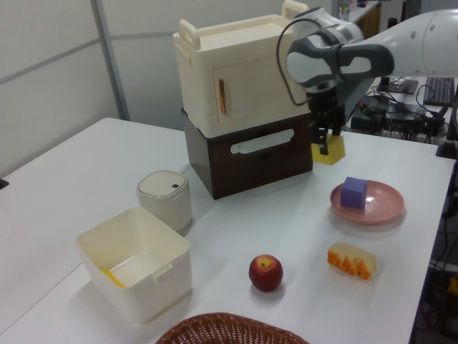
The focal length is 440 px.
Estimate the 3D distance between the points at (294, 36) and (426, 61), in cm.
36.4
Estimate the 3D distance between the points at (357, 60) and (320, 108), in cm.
28.2
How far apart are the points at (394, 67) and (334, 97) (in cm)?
30.6
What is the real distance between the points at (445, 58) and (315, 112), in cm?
41.8
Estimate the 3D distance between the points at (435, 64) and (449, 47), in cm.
3.8
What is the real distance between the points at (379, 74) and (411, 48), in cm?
6.8
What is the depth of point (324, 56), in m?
0.841
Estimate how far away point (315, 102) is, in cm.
106.4
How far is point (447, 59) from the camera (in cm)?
67.9
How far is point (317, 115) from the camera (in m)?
1.080
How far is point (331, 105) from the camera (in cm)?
106.2
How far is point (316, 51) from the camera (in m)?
0.857
